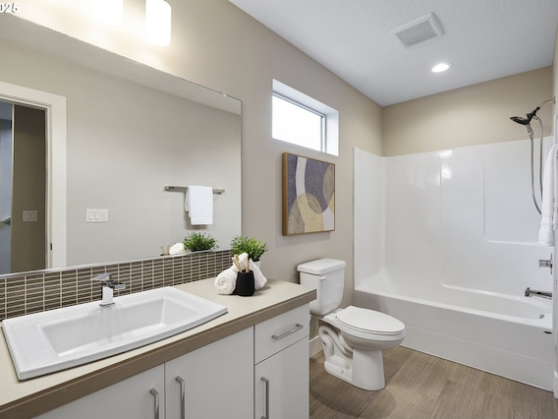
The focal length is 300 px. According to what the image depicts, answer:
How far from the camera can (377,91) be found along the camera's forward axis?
314 cm

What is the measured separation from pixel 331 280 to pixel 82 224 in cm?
174

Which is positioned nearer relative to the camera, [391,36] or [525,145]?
[391,36]

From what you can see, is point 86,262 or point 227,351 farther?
point 86,262

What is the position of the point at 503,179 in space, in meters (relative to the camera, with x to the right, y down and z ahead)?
(2.14, -0.28, 2.76)

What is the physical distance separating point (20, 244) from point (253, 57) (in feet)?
5.37

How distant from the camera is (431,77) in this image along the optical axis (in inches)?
109

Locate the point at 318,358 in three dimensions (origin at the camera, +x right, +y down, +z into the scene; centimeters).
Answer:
(34, 126, 251)

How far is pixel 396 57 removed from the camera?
2432 millimetres

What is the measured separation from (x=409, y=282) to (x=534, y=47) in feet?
7.84

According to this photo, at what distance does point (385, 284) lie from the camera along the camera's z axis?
337 centimetres

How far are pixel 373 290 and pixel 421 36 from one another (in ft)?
7.48

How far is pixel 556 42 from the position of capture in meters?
2.08

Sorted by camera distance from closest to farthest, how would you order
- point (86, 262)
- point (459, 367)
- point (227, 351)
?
point (227, 351) < point (86, 262) < point (459, 367)

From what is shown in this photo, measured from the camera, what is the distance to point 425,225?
321 centimetres

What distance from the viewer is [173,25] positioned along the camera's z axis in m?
1.57

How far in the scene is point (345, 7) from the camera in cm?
185

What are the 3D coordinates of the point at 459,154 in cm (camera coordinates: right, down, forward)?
(186, -56, 299)

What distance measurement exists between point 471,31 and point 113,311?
275cm

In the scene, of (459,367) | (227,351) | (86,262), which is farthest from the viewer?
(459,367)

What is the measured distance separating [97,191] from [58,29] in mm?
659

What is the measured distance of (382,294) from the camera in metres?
2.82

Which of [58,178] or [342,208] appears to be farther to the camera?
[342,208]
